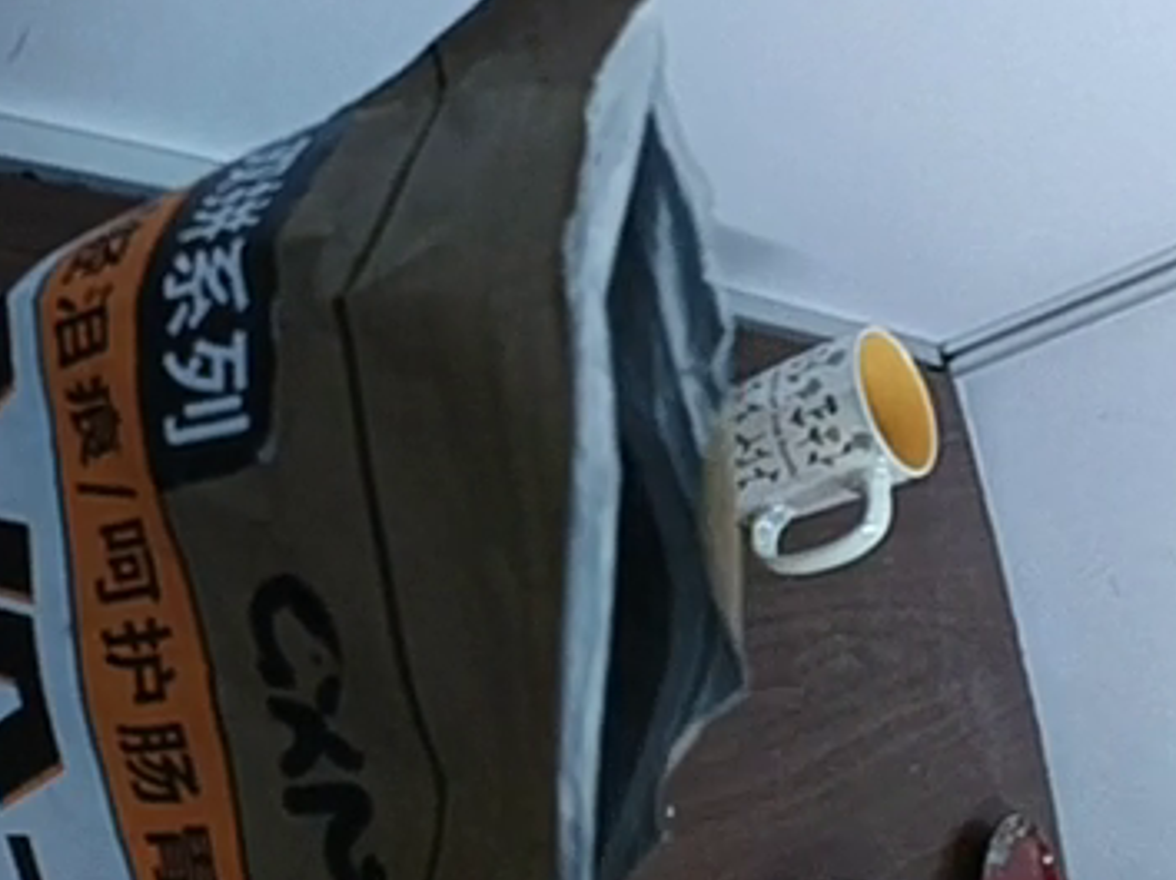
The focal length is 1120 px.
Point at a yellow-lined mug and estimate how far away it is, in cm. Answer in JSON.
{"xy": [835, 426], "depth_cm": 58.4}
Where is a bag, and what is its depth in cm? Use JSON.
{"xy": [227, 609], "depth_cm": 11.8}
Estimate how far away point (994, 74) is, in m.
0.548
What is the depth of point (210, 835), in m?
0.117
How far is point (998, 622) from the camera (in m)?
0.896
